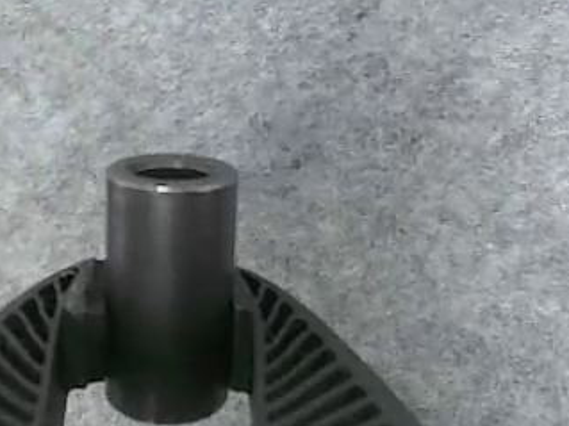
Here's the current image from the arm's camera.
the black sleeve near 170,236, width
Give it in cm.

1.9 cm

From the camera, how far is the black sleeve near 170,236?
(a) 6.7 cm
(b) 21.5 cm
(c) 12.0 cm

c

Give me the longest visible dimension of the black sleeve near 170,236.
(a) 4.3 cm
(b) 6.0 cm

a

